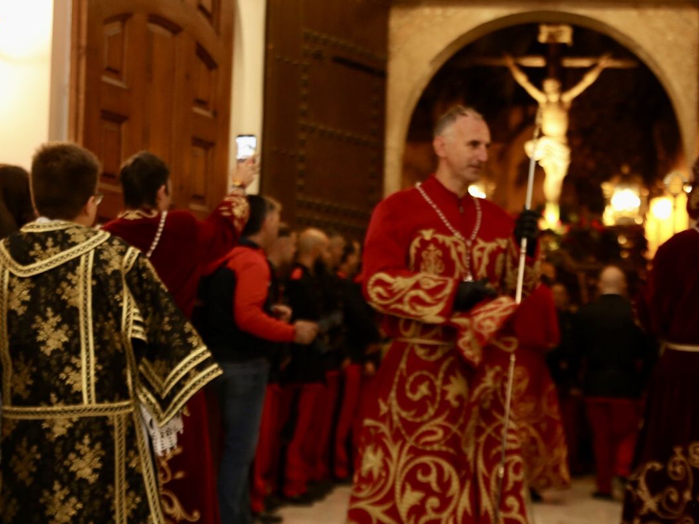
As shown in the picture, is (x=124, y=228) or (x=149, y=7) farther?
(x=149, y=7)

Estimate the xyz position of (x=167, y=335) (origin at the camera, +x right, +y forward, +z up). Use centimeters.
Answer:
(-51, 360, -20)

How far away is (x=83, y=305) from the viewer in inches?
139

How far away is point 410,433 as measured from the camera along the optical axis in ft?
14.5

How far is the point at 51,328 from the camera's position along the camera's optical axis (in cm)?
350

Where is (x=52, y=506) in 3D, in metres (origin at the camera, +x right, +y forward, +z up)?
(-0.79, 3.45, -0.66)

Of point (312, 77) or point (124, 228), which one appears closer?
point (124, 228)

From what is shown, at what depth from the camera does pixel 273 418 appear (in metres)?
7.42

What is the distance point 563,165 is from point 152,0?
7864mm

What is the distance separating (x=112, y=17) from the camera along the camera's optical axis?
6250 millimetres

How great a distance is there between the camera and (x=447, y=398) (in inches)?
174

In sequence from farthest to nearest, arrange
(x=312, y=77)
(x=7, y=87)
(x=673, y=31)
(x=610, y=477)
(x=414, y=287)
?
(x=673, y=31)
(x=312, y=77)
(x=610, y=477)
(x=7, y=87)
(x=414, y=287)

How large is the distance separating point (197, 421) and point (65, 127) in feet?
7.29

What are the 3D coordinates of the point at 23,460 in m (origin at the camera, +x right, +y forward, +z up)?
(-0.88, 3.49, -0.54)

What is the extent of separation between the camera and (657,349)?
8.88m

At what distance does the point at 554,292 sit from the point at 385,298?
574cm

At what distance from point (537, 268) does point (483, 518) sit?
0.89m

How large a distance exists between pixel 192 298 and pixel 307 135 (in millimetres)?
5680

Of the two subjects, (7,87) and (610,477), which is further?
(610,477)

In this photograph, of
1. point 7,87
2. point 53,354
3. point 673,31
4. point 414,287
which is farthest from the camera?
point 673,31

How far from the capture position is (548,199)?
45.8 feet

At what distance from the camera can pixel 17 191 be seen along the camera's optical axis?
5017 millimetres

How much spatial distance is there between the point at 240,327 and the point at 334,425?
11.1ft
